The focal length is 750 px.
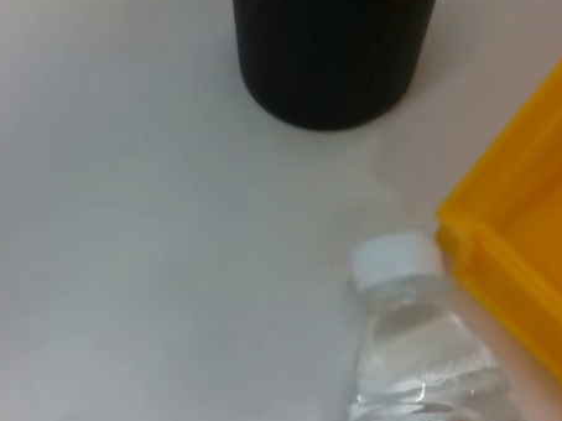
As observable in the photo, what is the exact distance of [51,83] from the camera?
339mm

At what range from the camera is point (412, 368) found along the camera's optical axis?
25.8cm

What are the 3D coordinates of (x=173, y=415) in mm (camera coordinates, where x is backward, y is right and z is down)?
(-282, -41, 78)

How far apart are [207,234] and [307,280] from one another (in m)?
0.05

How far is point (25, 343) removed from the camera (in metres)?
0.29

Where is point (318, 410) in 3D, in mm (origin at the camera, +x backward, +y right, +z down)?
(-283, 14, 76)

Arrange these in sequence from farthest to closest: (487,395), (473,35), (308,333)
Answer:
(473,35) > (308,333) > (487,395)

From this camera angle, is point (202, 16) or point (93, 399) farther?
point (202, 16)

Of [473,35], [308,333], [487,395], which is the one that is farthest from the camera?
[473,35]

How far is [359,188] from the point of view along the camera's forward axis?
318mm

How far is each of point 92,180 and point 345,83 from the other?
0.12 metres

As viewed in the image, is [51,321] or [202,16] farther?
[202,16]

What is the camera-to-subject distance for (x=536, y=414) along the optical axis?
28.3cm

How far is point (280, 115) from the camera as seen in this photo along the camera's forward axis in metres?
0.33

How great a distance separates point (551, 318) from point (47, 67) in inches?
9.38

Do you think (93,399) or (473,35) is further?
(473,35)

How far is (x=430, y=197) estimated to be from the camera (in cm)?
31.6

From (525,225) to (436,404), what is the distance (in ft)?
0.31

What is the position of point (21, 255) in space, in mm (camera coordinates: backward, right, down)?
(-308, -107, 19)

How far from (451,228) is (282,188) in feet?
0.27

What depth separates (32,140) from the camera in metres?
0.33

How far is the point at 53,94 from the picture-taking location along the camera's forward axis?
1.106ft

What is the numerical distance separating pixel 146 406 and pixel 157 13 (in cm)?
18.1
